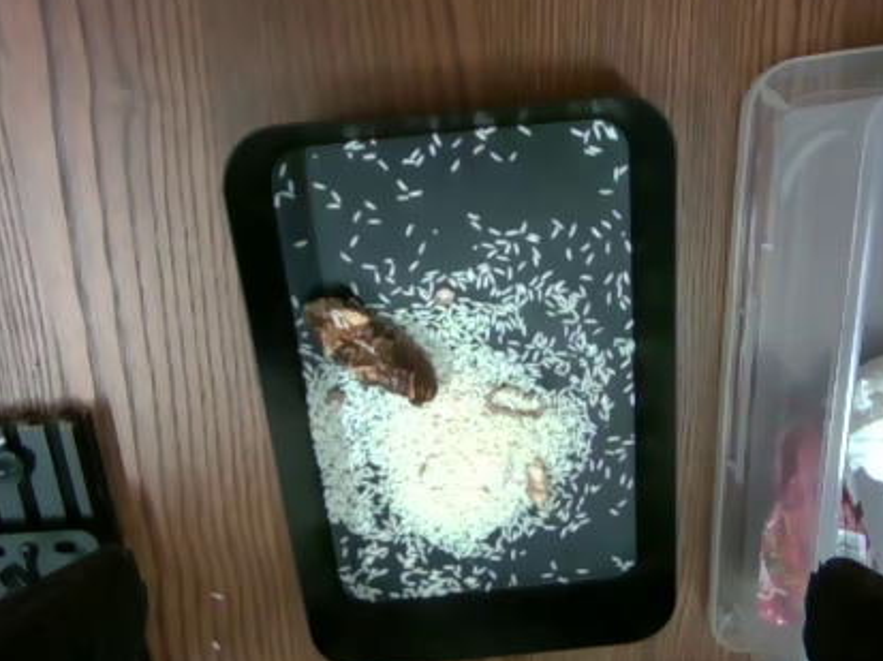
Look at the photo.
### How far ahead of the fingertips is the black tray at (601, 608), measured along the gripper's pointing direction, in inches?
8.5 in from the fingertips.

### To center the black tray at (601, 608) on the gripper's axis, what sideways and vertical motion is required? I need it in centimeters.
The alignment correction needed for the black tray at (601, 608) in the gripper's frame is 6.9 cm to the right and 23.8 cm down.

